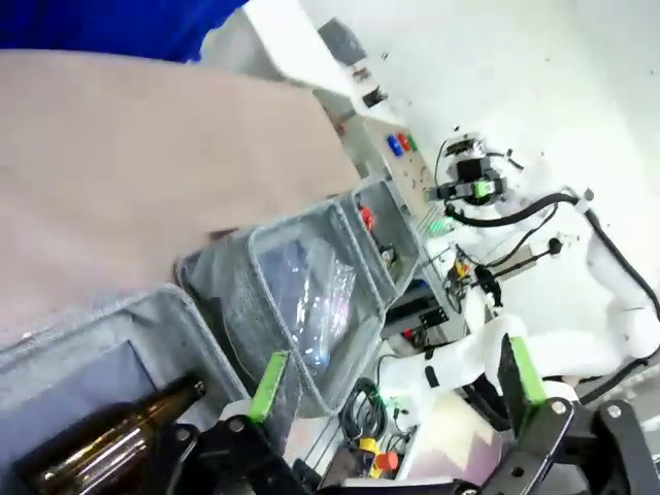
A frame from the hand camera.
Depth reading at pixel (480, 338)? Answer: around 0.832m
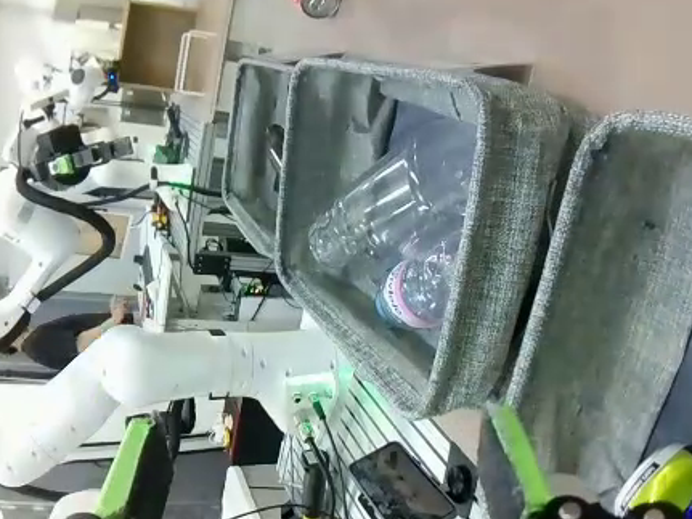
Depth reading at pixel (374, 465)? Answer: around 0.655m
